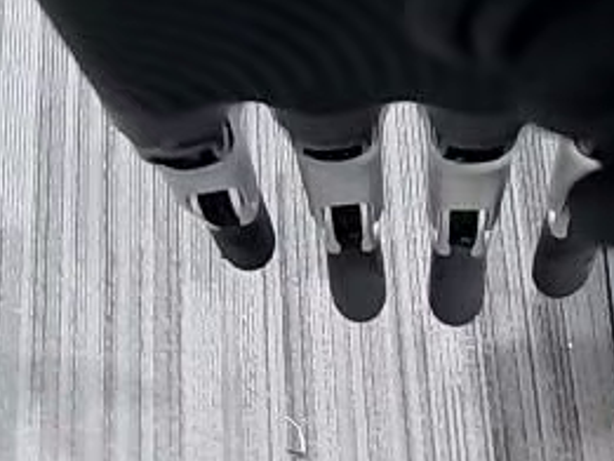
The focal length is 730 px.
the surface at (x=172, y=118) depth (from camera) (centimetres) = 10.7
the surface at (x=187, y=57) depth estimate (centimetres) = 9.1
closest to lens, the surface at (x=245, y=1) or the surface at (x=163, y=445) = surface at (x=245, y=1)
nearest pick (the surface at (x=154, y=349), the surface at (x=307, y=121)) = surface at (x=307, y=121)
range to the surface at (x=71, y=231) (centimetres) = 65.2
